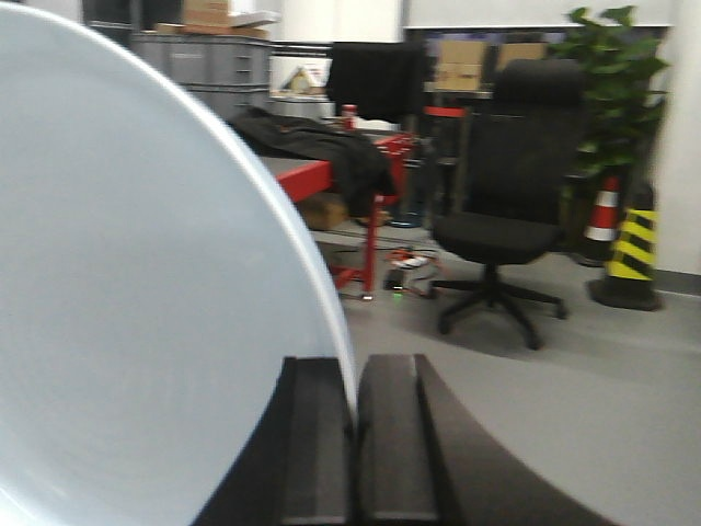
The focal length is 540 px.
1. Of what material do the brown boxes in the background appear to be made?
Cardboard
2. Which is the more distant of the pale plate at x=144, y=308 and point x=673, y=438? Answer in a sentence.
Point x=673, y=438 is further.
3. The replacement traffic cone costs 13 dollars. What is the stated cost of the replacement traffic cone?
13 dollars
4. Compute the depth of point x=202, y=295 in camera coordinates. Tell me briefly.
141 mm or so.
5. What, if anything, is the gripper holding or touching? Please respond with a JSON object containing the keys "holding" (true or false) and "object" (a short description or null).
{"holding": true, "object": "pale, round-edged object resembling a plate"}
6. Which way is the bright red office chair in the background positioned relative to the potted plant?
The office chair is black, not red; it is to the left of the plant.
